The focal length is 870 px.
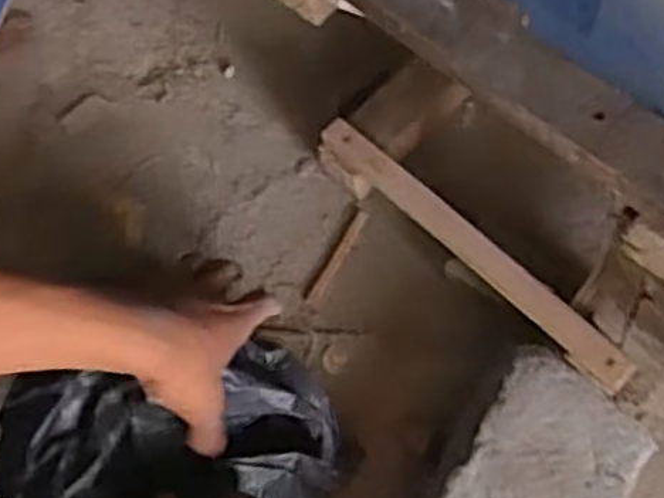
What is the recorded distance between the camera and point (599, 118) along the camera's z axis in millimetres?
339

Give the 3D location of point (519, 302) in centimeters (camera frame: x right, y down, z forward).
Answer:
(12.8, 3.7, 58.7)

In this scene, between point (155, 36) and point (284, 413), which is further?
point (155, 36)

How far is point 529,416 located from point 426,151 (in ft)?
0.876

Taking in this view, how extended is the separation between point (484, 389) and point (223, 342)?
8.45 inches

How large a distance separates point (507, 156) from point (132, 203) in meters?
0.306

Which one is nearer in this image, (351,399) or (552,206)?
(351,399)

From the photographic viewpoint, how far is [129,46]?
0.752 meters

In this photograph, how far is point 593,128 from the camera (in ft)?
1.113

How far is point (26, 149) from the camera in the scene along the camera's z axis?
71.1cm

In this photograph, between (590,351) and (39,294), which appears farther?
(590,351)

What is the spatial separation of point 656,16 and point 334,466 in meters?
0.370

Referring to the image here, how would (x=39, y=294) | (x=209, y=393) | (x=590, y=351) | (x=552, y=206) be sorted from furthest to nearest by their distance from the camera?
(x=552, y=206)
(x=590, y=351)
(x=209, y=393)
(x=39, y=294)

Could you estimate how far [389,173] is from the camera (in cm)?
63.9

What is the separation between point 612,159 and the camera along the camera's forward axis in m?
0.334

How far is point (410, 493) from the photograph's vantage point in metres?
0.606

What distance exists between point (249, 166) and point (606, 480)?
0.357 metres

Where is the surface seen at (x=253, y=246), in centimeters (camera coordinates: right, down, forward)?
(-6.1, -0.2, 67.9)

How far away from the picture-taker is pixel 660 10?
1.841 ft

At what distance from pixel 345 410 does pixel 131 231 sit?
0.222 meters

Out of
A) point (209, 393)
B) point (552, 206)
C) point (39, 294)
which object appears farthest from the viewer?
point (552, 206)

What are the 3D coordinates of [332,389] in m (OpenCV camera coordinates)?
(0.001, 0.103, 0.639)

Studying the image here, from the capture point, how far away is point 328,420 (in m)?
0.582
